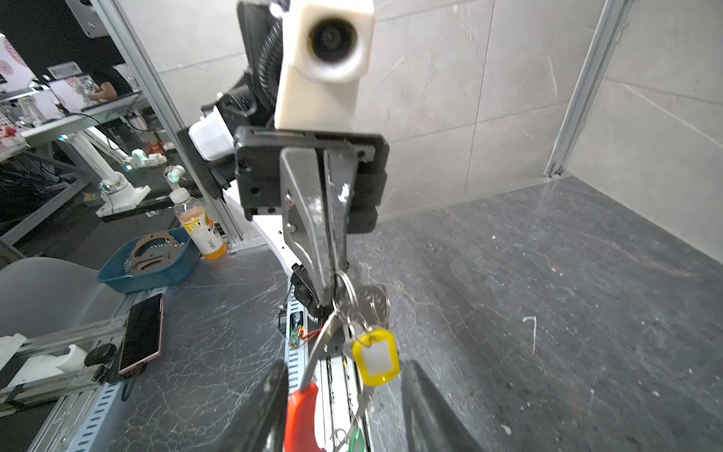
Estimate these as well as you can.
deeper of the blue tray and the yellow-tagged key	The blue tray.
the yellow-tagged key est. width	2 centimeters.
